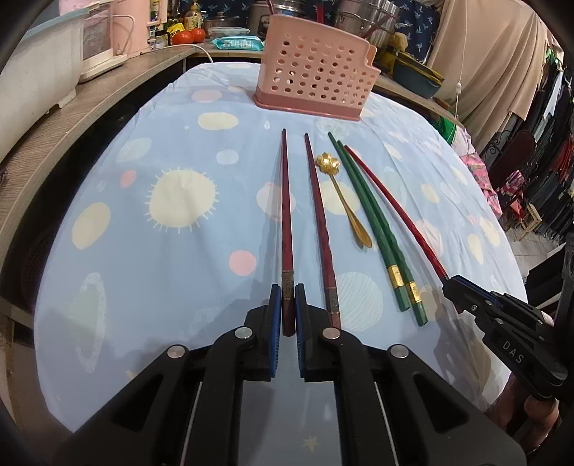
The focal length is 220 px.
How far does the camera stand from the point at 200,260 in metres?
0.144

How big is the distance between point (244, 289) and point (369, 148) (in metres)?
0.253

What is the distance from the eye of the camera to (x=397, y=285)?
16.2 centimetres

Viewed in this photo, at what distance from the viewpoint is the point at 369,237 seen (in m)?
0.183

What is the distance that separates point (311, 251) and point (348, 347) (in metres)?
0.105

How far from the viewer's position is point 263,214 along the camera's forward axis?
178 mm

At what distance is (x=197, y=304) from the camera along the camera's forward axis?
5.00 inches

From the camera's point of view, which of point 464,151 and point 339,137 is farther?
point 464,151

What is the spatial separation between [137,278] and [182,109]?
0.242m

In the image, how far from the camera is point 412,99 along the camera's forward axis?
1.966 ft

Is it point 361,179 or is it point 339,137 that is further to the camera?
point 339,137

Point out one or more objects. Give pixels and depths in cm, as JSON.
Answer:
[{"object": "outer dark red chopstick", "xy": [286, 215], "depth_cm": 17.9}, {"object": "worktop", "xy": [107, 272], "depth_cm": 12.0}, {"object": "gold spoon", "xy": [340, 193], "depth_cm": 21.3}]

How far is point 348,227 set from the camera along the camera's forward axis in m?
0.190

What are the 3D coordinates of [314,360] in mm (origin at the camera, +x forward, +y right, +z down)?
(67, 9, 44)

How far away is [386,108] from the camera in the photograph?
0.441 meters

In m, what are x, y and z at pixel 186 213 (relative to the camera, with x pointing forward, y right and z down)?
(0.162, -0.080, -0.015)

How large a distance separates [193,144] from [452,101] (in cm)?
153.4

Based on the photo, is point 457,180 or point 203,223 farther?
point 457,180
